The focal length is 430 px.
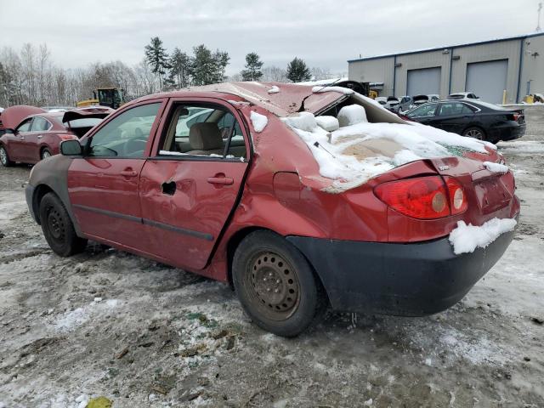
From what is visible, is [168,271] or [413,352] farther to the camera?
[168,271]

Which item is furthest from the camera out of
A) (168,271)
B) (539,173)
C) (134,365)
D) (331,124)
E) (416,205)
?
(539,173)

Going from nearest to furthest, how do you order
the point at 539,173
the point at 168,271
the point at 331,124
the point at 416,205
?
the point at 416,205 < the point at 331,124 < the point at 168,271 < the point at 539,173

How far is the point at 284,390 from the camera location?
2.32 m

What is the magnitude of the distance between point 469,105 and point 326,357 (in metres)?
11.8

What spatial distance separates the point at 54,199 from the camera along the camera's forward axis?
434cm

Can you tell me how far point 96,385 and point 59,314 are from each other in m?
1.04

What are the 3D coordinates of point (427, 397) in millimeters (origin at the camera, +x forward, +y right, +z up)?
(2223, 806, -1005)

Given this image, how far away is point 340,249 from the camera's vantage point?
2332 mm

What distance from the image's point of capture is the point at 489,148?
3.23 m

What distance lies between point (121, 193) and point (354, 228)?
209 cm

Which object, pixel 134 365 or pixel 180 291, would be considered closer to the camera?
pixel 134 365

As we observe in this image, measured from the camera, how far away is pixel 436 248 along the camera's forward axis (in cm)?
217

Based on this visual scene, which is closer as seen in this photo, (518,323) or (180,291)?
(518,323)

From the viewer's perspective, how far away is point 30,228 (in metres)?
5.69

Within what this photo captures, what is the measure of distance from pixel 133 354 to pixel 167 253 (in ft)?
2.73

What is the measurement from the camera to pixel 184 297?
11.2ft

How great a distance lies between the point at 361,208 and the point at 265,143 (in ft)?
2.55

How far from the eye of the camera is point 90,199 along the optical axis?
3.85m

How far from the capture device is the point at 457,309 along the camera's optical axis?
3098 mm

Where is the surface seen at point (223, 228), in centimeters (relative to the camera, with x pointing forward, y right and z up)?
(283, -32, -16)

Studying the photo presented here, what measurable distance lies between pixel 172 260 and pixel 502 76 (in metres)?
42.5

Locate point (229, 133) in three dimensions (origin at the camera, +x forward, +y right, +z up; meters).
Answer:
(2.96, -0.29, 0.48)
